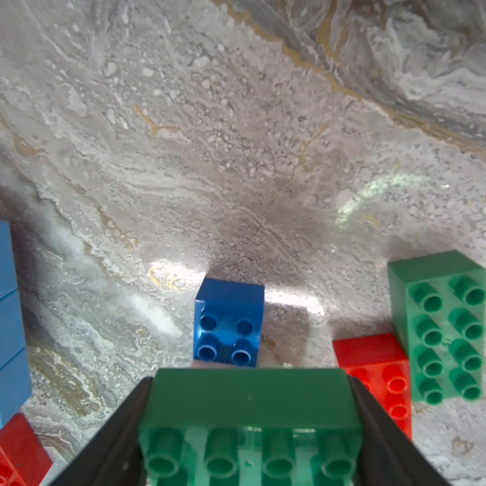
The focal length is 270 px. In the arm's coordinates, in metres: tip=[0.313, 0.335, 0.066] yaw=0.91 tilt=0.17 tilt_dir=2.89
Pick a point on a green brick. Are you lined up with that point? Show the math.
Green brick: at (234, 427)
Spot straight below the gripper: (248, 393)
Error right in the image ≈ -0.003 m
Error up in the image ≈ 0.008 m (as if seen from straight overhead; perspective puts the point's pixel below the landing spot)
Image right, in the arm's axes = (cos(yaw), sin(yaw)) = (cos(0.91), sin(0.91)) = (0.614, 0.790)
Image up, in the arm's axes = (-sin(yaw), cos(yaw)) = (-0.790, 0.614)
Move = error right · image right + error up · image up = -0.003 · (0.614, 0.790) + 0.008 · (-0.790, 0.614) = (-0.008, 0.003) m
New position = tip + move = (0.313, 0.335) + (-0.008, 0.003) = (0.305, 0.338) m
Length of the move = √((-0.008)² + 0.003²) = 0.009 m
Lined up (within 0.02 m)? 0.009 < 0.02, so yes
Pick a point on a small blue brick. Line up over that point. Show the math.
Small blue brick: at (229, 302)
Spot straight below the gripper: (248, 393)
Error right in the image ≈ -0.010 m
Error up in the image ≈ 0.013 m
Image right, in the arm's axes = (cos(yaw), sin(yaw)) = (cos(0.91), sin(0.91)) = (0.614, 0.790)
Image up, in the arm's axes = (-sin(yaw), cos(yaw)) = (-0.790, 0.614)
Move = error right · image right + error up · image up = -0.010 · (0.614, 0.790) + 0.013 · (-0.790, 0.614) = (-0.016, 0.000) m
New position = tip + move = (0.313, 0.335) + (-0.016, 0.000) = (0.297, 0.335) m
Length of the move = √((-0.016)² + 0.000²) = 0.016 m
Lined up already (within 0.02 m)? 0.016 < 0.02, so yes
